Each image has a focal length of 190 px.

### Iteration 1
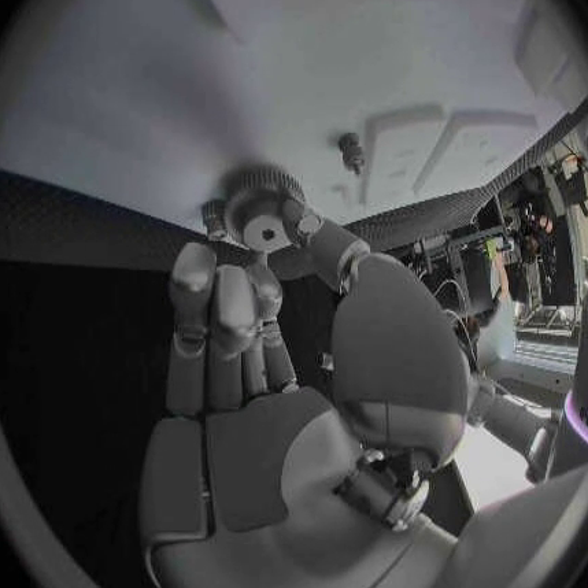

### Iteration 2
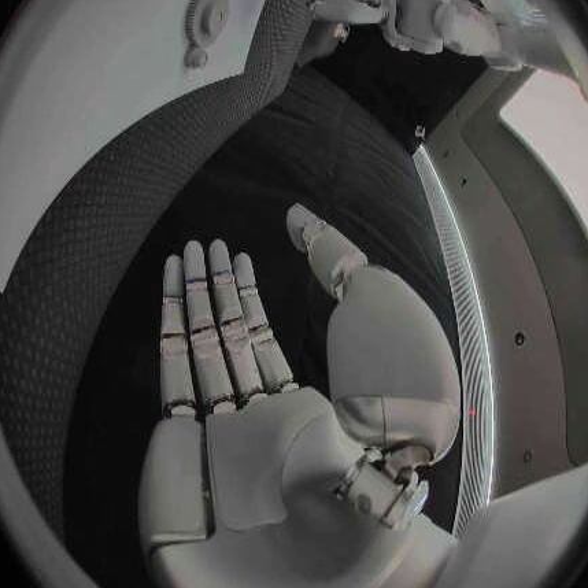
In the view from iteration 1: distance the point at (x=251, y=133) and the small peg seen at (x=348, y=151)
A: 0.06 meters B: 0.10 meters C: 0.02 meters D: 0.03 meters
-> A
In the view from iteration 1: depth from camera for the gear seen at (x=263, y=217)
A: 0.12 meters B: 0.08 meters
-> A
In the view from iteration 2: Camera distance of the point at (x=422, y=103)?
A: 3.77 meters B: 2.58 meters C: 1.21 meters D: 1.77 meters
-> D
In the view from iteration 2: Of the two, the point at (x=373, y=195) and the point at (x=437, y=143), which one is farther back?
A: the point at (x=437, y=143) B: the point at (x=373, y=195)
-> A
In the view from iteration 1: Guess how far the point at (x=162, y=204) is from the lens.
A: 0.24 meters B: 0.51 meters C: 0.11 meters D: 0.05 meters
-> C
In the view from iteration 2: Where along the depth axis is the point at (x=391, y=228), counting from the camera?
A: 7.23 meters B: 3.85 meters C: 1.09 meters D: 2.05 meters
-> C
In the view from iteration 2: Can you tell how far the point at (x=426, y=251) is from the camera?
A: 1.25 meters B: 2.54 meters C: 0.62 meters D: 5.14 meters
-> A
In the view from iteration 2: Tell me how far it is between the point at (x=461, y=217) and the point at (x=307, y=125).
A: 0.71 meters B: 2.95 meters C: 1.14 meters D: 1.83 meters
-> D
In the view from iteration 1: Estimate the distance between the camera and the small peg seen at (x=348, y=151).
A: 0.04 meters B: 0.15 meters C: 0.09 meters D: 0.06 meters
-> C
